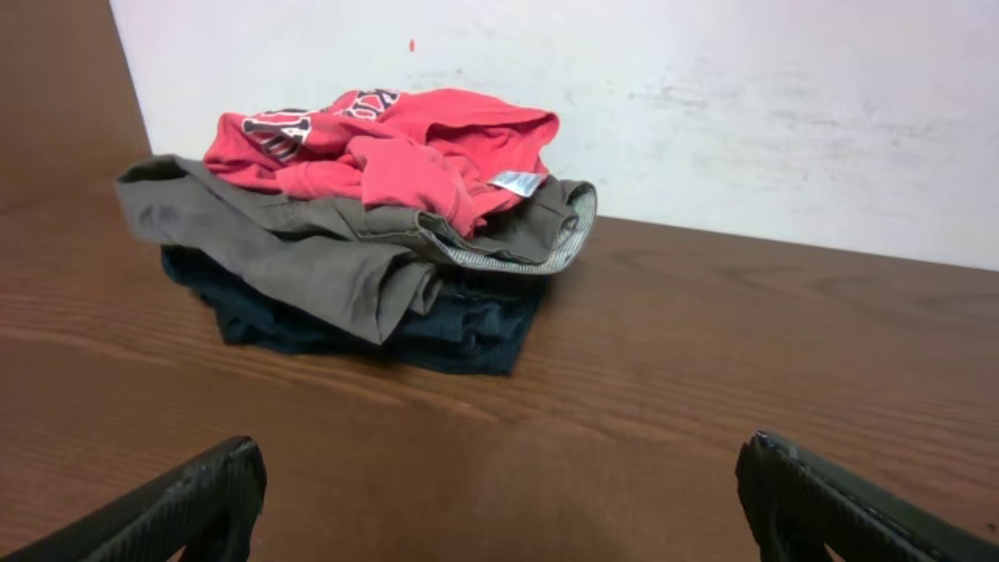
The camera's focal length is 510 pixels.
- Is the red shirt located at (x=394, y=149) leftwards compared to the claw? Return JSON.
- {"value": true}
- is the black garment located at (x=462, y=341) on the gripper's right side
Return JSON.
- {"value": false}
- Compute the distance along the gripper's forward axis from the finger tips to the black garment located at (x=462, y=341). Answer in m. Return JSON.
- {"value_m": 0.208}
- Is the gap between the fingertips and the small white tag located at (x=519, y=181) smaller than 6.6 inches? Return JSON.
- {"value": false}
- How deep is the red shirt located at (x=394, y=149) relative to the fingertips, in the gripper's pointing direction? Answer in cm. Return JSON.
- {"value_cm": 21.6}
